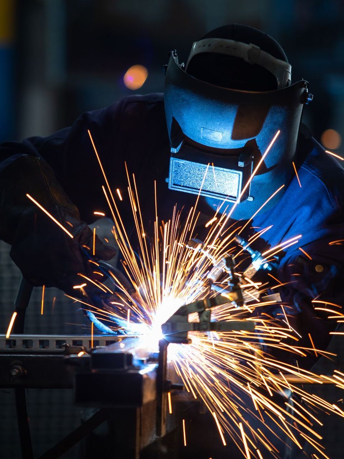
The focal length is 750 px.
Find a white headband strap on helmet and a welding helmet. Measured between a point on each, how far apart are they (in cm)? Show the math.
White headband strap on helmet: pixel (245, 55), depth ≈ 131.3 cm
Welding helmet: pixel (232, 118), depth ≈ 131.3 cm
Difference in the image plane ≈ 11.1 cm
Depth difference = 131.3 − 131.3 = 0.0 cm
Distance = √(difference in the image plane² + depth difference²) = √(11.1² + 0.0²) = 11.1 cm
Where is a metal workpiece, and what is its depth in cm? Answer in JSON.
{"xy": [114, 380], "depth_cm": 101.4}
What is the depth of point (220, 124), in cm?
131.8
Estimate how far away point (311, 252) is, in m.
1.433
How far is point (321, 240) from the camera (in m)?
1.449
